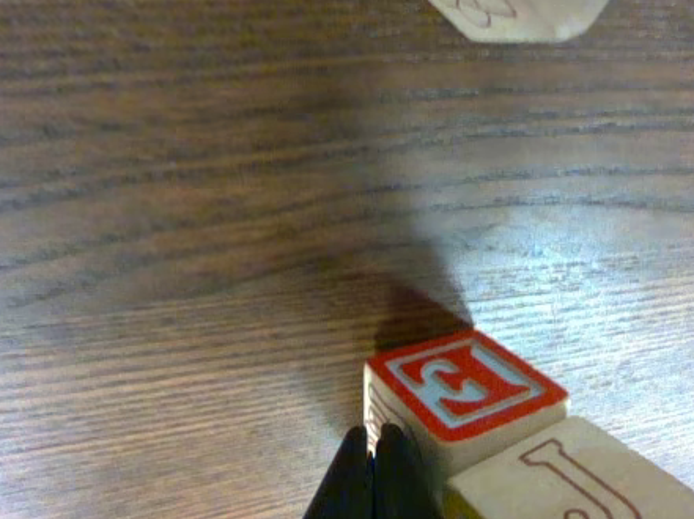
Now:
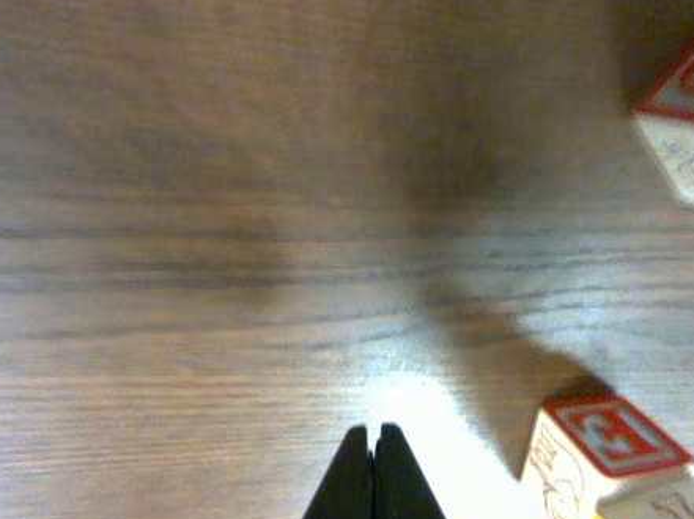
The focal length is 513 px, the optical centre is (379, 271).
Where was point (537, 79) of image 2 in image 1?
out of view
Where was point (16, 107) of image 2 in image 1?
out of view
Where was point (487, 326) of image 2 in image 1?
[218, 260]
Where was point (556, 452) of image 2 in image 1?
[366, 417]
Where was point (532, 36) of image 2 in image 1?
out of view
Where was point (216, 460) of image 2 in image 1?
out of view
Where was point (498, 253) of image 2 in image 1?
[193, 153]
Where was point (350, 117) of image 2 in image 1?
out of view
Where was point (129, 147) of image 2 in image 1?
out of view
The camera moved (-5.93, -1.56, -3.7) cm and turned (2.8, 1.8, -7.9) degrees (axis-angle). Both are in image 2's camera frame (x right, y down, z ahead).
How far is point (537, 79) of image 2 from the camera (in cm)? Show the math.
Same point in image 1: out of view, so can't triangulate
Depth by eye ≈ 10.8 cm
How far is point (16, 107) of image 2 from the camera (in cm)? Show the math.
Same point in image 1: out of view, so can't triangulate
Depth by eye ≈ 8.2 cm
